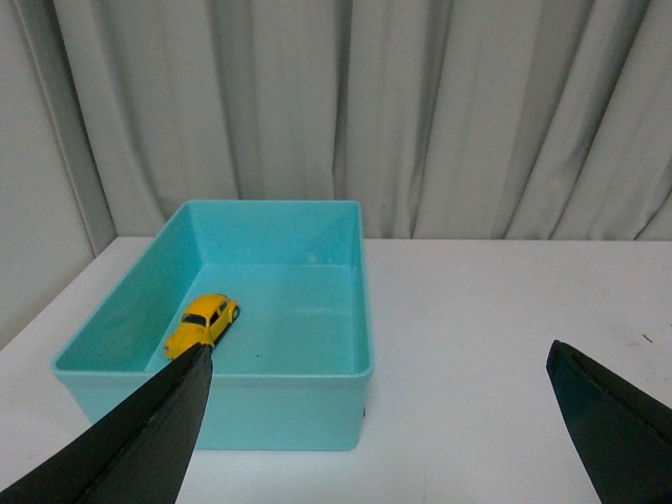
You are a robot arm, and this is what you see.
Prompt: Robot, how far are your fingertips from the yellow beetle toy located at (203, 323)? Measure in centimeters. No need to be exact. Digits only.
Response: 36

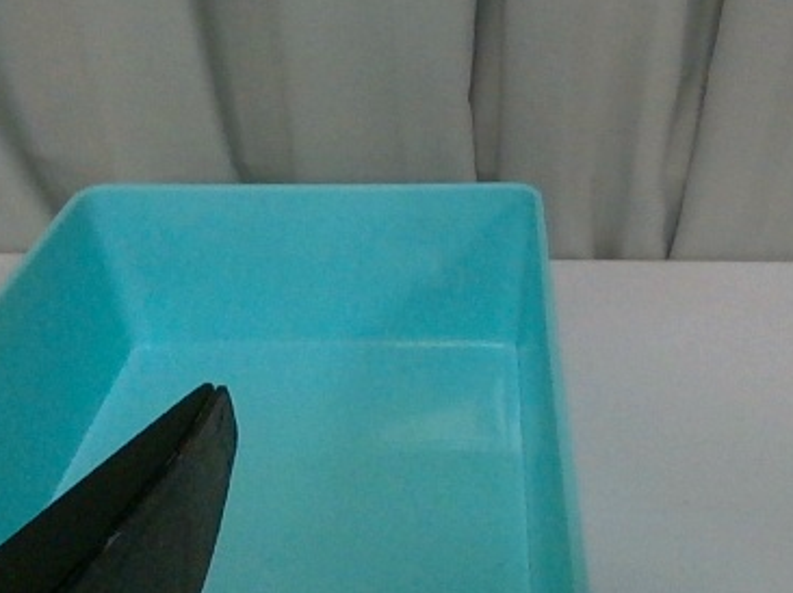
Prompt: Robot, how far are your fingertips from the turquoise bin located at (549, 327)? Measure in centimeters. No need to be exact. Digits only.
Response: 25

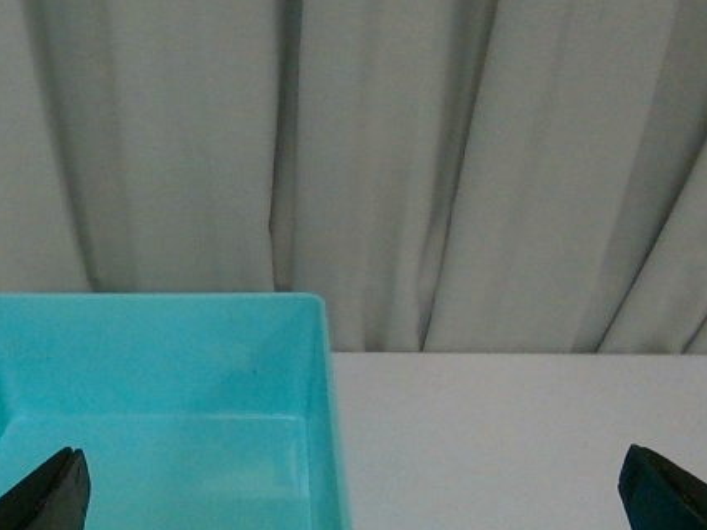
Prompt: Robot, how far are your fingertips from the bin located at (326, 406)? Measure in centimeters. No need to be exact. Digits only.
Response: 26

